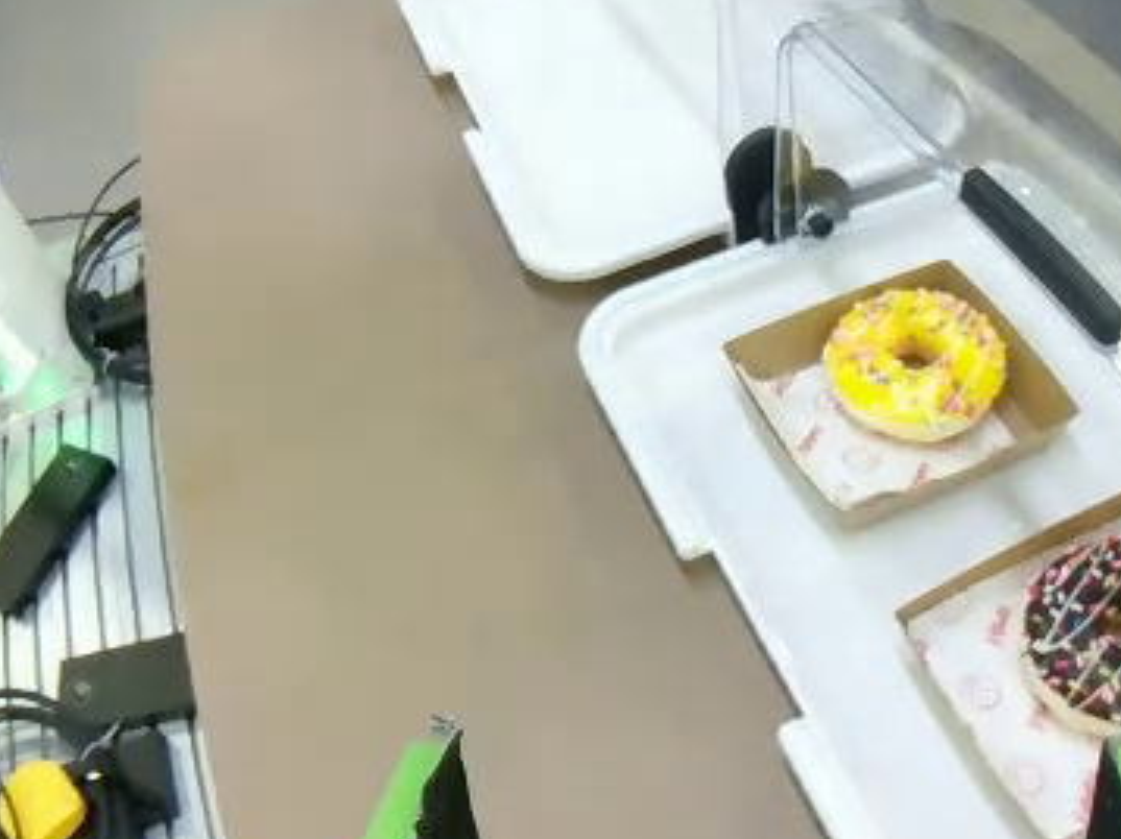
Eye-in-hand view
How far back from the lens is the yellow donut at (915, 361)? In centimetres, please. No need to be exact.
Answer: Roughly 59 cm.
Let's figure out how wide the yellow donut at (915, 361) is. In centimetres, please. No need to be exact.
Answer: Looks like 9 cm.
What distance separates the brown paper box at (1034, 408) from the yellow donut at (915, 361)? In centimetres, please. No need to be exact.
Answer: The distance is about 7 cm.
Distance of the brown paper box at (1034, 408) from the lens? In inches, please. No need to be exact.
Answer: Somewhere near 23 in.
